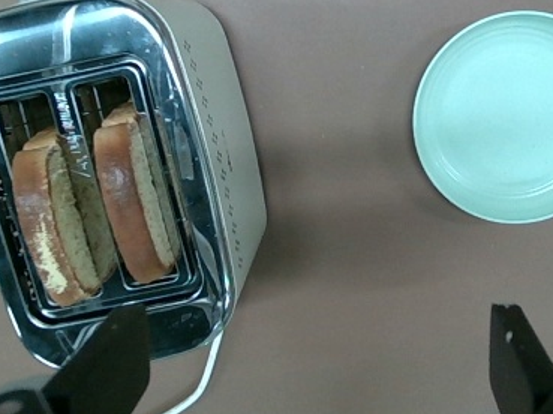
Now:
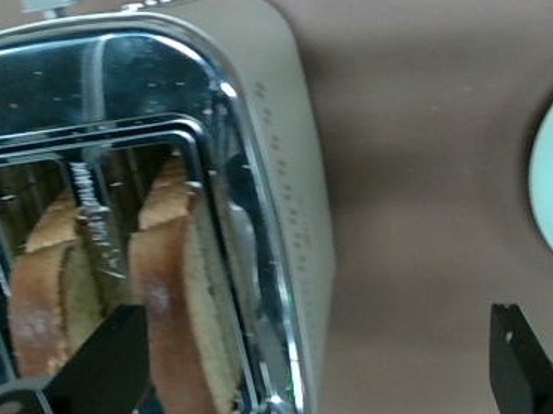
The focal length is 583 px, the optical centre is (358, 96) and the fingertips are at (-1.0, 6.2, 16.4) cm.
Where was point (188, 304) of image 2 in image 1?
[136, 178]
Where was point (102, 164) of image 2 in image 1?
[76, 95]
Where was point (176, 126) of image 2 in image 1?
[126, 64]
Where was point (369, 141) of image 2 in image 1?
[289, 114]
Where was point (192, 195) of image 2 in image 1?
[139, 114]
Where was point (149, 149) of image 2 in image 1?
[109, 88]
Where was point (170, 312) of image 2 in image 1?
[122, 181]
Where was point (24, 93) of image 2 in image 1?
[22, 45]
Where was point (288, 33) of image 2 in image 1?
[220, 28]
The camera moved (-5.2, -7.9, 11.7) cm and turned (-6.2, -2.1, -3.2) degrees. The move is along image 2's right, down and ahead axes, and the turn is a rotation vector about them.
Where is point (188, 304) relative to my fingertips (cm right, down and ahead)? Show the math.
Match in image 1: (136, 178)
Lens distortion: small
Without the rotation = (136, 178) rotated by (6.2, 2.1, 3.2) degrees = (159, 102)
Disparity in y = 102 - 304 = -202 px
Pixels from centre = 102 - 96 = 6 px
Depth = (focal length * move down - pixels from centre * move ahead) / disparity = (583 * (-7.9) - 6 * 11.7) / (-202) = (-4605.7 - 70.2) / (-202) = -4675.9 / (-202) = 23.1 cm
Right of the camera = (x - centre x) * depth / focal length = (188 - 358) * 23.1 / 583 = -6.7 cm
Down from the camera = (y - centre y) * depth / focal length = (304 - 96) * 23.1 / 583 = 8.2 cm
From the fingertips = (right, down, depth) - fingertips = (-6.7, 8.2, 23.1) - (-1.0, 6.2, 16.4) = (-5.7, 2.0, 6.7) cm
Would the fingertips close on that exact spot? no
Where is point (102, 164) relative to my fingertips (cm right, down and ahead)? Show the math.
Match in image 1: (76, 95)
Lens distortion: small
Without the rotation = (76, 95) rotated by (6.2, 2.1, 3.2) degrees = (102, 17)
Disparity in y = 17 - 164 = -147 px
Pixels from centre = 17 - 96 = -79 px
Depth = (focal length * move down - pixels from centre * move ahead) / disparity = (583 * (-7.9) - (-79) * 11.7) / (-147) = (-4605.7 - (-924.3)) / (-147) = -3681.4 / (-147) = 25.0 cm
Right of the camera = (x - centre x) * depth / focal length = (102 - 358) * 25.0 / 583 = -11.0 cm
Down from the camera = (y - centre y) * depth / focal length = (164 - 96) * 25.0 / 583 = 2.9 cm
From the fingertips = (right, down, depth) - fingertips = (-11.0, 2.9, 25.0) - (-1.0, 6.2, 16.4) = (-10.0, -3.3, 8.6) cm
Would the fingertips close on that exact spot? no
